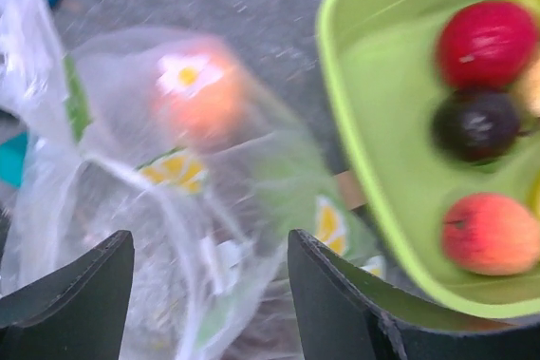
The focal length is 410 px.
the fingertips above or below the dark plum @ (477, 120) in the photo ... below
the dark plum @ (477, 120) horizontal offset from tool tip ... right 20.0 cm
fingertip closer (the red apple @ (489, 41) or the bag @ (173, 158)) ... the bag
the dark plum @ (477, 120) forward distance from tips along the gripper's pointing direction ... 15.4 cm
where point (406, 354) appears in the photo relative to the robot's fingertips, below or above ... below
